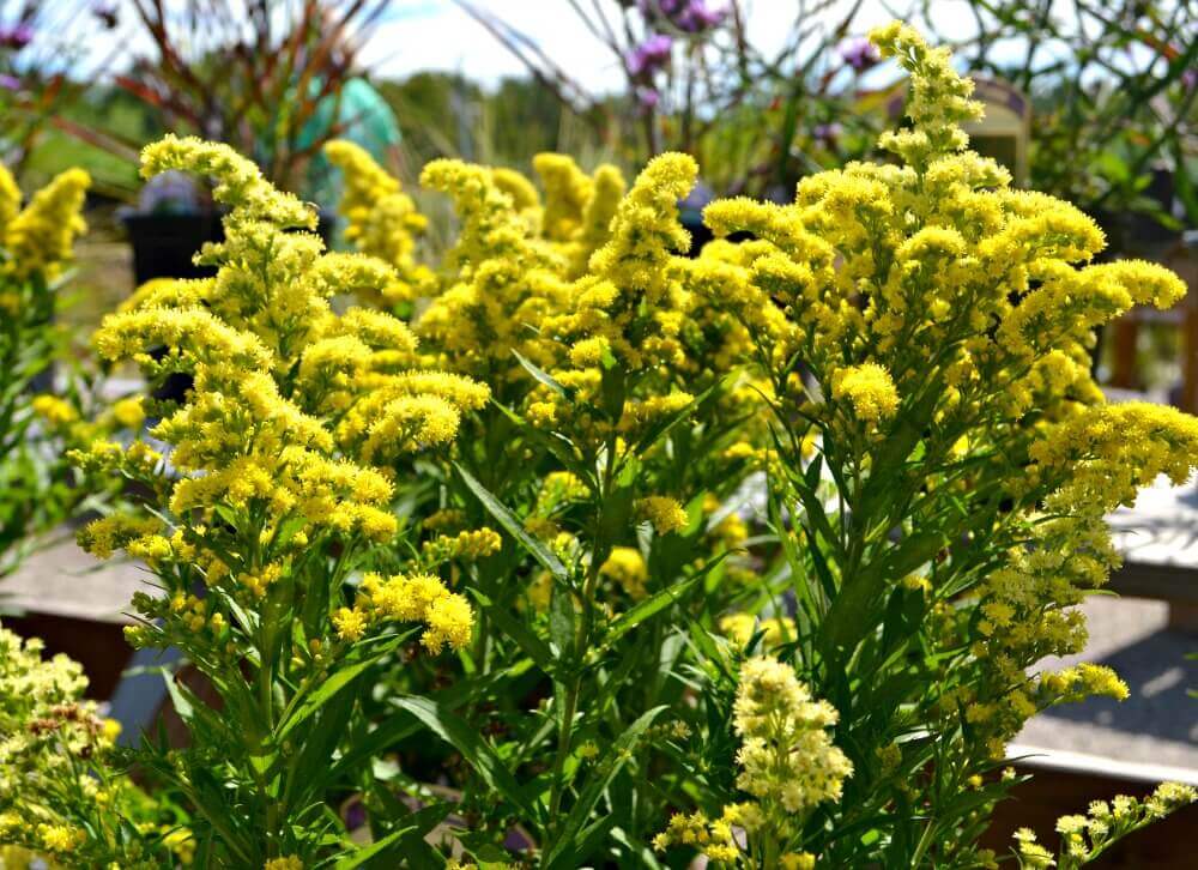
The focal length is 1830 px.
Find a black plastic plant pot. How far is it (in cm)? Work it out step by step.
Location: (182, 242)
Opposite edges: (134, 247), (333, 223)
Apparent size = √((333 - 134)² + (247 - 223)²) = 200 px
True size ≈ 20.5 cm
Distance = focal length · true size / apparent size = 1830 · 20.5 / 200 = 187.6 cm
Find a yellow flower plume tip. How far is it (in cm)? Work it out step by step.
Location: (786, 738)
Opposite edges: (754, 658), (811, 807)
Apparent size = √((811 - 754)² + (807 - 658)²) = 160 px
True size ≈ 6.4 cm
Distance = focal length · true size / apparent size = 1830 · 6.4 / 160 = 73.2 cm
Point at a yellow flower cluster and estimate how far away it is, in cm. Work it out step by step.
Location: (273, 404)
Opposite edges: (227, 149), (342, 634)
Apparent size = √((342 - 227)² + (634 - 149)²) = 498 px
True size ≈ 23.9 cm
Distance = focal length · true size / apparent size = 1830 · 23.9 / 498 = 87.8 cm
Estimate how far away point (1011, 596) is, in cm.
85.2
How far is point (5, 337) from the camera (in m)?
1.496
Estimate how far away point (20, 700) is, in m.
0.972
